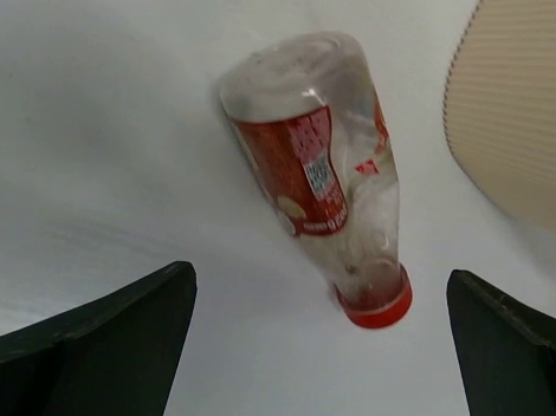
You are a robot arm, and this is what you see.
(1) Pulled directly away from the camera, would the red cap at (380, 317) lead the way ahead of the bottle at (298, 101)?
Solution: Yes
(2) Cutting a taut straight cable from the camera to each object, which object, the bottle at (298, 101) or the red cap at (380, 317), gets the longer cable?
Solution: The red cap
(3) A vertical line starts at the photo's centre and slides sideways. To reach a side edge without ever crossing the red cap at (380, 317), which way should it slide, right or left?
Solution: Left
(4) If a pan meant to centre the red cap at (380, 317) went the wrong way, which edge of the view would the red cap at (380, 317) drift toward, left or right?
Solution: Right
